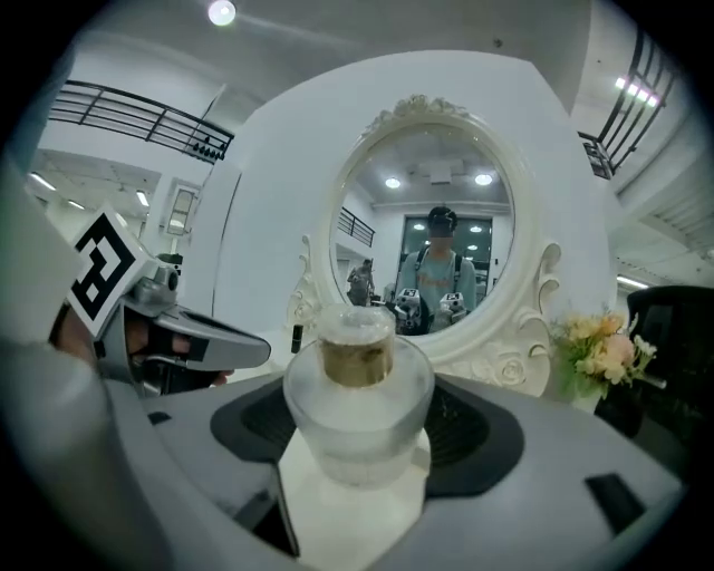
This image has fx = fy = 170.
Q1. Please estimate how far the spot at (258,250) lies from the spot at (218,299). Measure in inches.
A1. 29.4

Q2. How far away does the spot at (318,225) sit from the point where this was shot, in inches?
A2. 18.7

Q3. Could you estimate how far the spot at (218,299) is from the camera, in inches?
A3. 43.3

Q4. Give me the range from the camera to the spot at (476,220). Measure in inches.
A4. 11.6

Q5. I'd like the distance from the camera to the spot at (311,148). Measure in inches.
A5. 23.2

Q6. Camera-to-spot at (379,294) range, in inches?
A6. 16.2

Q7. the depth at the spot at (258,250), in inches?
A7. 30.0

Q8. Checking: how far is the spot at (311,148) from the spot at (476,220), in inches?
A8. 27.8

